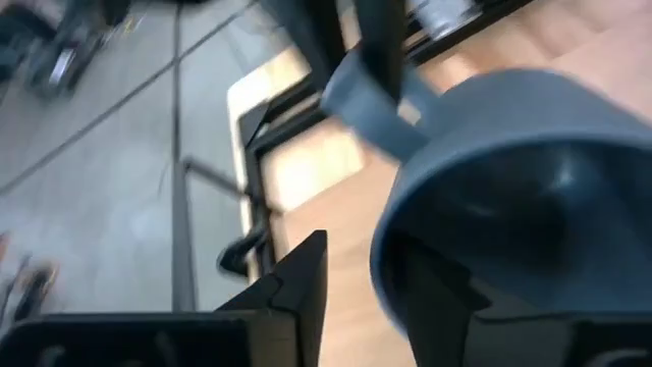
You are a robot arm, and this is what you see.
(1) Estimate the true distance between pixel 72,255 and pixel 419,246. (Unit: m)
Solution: In the real scene, pixel 72,255 and pixel 419,246 are separated by 2.88 m, point to point.
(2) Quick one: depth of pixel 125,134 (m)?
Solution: Pixel 125,134 appears at a camera distance of 2.62 m.
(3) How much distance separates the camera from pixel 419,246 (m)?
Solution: The scene depth at pixel 419,246 is 0.09 m.
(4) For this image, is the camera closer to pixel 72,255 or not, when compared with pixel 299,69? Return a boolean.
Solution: false
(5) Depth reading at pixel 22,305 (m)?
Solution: Relative to the camera, pixel 22,305 sits at a depth of 2.21 m.
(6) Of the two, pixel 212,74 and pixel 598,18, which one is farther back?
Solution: Between pixel 212,74 and pixel 598,18, the object deeper in the scene is pixel 212,74.
